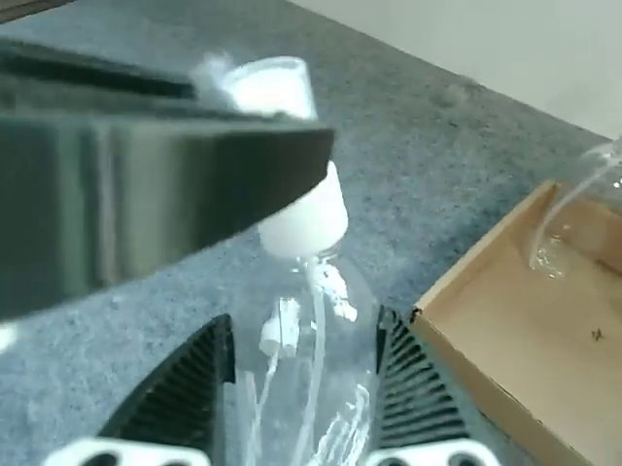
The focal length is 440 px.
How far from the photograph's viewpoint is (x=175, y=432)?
0.082 metres

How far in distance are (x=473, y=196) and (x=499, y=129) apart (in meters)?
0.114

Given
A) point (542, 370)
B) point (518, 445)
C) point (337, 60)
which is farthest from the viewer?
point (337, 60)

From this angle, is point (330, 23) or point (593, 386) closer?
point (593, 386)

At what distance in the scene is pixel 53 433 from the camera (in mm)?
246

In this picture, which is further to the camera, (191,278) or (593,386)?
(191,278)

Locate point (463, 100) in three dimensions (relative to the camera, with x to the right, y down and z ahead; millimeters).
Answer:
(157, -149, 492)

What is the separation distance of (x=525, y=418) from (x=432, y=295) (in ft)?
0.275

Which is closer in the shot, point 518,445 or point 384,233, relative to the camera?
point 518,445

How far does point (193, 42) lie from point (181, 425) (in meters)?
0.584

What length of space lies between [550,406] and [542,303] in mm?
75

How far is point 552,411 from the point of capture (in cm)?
25.8

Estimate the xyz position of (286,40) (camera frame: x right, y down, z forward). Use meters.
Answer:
(-0.049, -0.255, 0.579)

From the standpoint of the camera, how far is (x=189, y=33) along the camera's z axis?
591mm

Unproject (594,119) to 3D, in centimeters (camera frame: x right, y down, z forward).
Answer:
(26.0, -10.9, 42.1)

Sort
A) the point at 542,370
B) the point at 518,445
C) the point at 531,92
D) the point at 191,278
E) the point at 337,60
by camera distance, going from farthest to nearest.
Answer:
the point at 337,60
the point at 531,92
the point at 191,278
the point at 542,370
the point at 518,445

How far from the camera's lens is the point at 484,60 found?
0.454 meters

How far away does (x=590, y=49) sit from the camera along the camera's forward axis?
1.285 ft

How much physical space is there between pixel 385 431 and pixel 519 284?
0.881 ft

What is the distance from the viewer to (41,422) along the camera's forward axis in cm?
25.0

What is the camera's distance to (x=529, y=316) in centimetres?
30.2

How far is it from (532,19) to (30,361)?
0.488 m

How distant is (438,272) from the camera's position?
0.328 m
